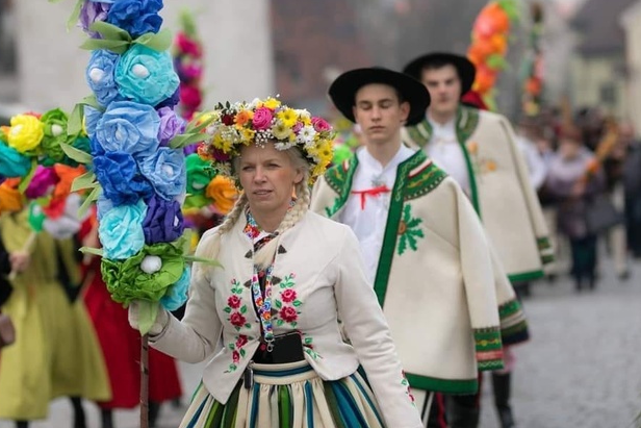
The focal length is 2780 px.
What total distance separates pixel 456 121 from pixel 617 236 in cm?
1955

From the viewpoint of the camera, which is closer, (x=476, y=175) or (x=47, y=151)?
(x=47, y=151)

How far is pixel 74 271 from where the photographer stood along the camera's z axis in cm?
1832

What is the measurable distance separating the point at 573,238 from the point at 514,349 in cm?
1020

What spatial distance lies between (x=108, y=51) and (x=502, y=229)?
7.47 m

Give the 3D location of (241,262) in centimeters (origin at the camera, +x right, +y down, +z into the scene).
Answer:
(-27, 17, 942)

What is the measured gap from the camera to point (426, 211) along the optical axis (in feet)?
41.6

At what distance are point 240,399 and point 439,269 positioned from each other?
3544 millimetres

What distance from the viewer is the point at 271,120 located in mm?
9327

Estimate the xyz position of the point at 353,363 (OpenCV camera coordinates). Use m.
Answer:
(0.11, 0.51, 9.50)

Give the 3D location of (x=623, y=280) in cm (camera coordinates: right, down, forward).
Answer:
(392, 86, 3591)

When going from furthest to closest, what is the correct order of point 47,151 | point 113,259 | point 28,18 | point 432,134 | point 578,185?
1. point 28,18
2. point 578,185
3. point 432,134
4. point 47,151
5. point 113,259

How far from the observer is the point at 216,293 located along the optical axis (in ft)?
31.1

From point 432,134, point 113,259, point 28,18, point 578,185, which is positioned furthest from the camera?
point 28,18

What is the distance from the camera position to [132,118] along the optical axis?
9194mm

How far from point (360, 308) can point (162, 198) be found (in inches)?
30.0

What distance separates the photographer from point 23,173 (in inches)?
486

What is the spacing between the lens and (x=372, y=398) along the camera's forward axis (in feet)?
31.1

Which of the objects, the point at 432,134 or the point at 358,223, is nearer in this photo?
the point at 358,223

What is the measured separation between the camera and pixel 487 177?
1659 centimetres

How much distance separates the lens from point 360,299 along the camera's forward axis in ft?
30.7

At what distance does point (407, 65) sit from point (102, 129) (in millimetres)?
7179

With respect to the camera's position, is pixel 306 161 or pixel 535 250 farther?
pixel 535 250
